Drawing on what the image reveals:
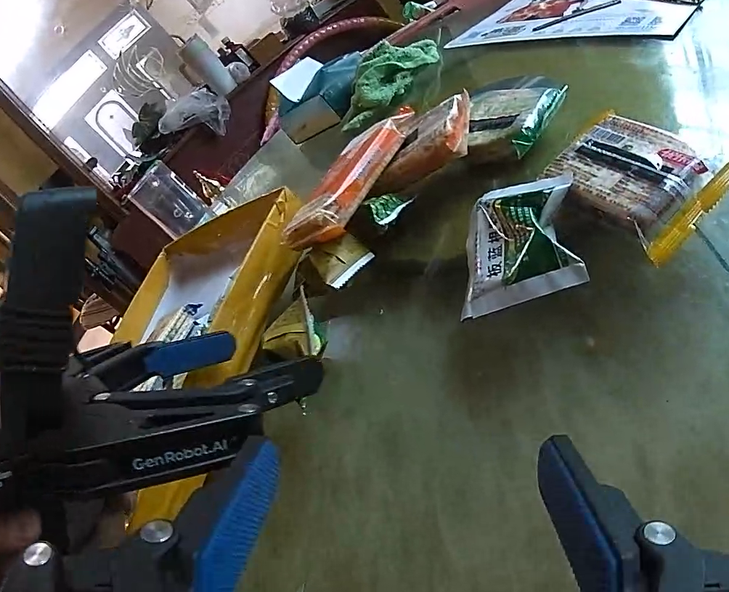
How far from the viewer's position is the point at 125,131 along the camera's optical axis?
1367mm

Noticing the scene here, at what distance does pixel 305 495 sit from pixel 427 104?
0.380 m

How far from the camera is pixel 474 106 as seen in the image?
1.048 ft

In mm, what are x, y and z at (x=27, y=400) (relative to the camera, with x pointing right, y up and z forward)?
(-109, -30, 110)

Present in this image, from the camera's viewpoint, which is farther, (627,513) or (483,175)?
(483,175)

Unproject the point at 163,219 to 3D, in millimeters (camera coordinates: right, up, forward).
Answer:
(-325, 126, 664)

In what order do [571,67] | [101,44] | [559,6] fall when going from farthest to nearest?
[101,44] → [559,6] → [571,67]

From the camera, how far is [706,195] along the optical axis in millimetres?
157

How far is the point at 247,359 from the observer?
292 mm

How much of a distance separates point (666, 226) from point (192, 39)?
1.567m

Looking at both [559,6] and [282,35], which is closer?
[559,6]

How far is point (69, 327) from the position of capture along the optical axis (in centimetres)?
12.2

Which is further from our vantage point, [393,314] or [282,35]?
[282,35]

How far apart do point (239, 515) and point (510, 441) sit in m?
0.144

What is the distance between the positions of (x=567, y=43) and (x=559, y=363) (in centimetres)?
34.2

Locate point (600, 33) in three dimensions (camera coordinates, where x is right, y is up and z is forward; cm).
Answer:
(21.8, 25.9, 33.1)

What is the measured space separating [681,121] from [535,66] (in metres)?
0.178

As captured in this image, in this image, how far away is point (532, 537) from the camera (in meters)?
0.156

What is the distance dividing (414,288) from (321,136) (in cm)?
33.2

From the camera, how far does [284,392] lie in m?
0.189

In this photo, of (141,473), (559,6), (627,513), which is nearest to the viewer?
(627,513)

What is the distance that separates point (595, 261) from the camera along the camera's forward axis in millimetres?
219

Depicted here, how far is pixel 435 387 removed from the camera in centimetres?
23.7
